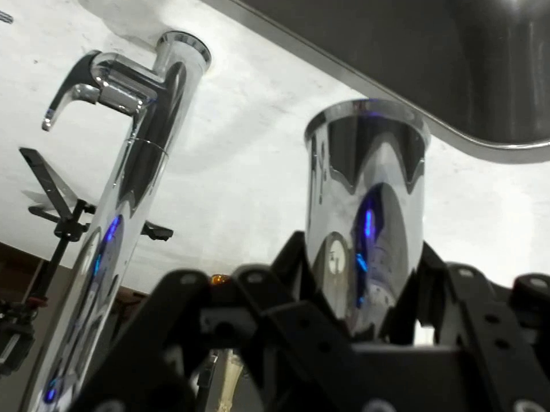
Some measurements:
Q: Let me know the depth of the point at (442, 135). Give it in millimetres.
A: 447 mm
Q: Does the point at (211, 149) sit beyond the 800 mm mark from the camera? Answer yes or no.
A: No
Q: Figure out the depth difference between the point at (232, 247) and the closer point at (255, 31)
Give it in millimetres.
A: 571 mm
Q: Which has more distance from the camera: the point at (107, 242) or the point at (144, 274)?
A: The point at (144, 274)
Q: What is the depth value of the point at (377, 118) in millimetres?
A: 138 mm
